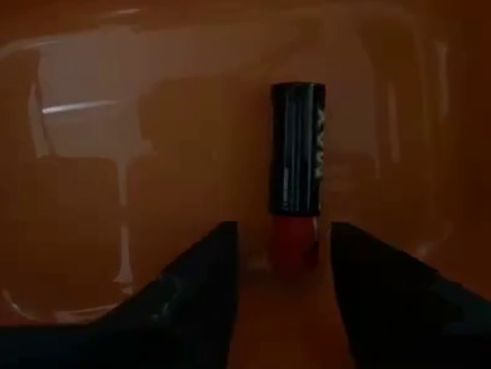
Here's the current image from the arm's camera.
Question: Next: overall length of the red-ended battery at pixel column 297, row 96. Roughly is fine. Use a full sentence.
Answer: The estimated length of the red-ended battery at pixel column 297, row 96 is 0.05m.

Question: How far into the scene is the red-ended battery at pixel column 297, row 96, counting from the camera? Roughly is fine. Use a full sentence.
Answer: The scene depth at the red-ended battery at pixel column 297, row 96 is 0.11m.

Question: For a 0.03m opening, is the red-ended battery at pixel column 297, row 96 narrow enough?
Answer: yes

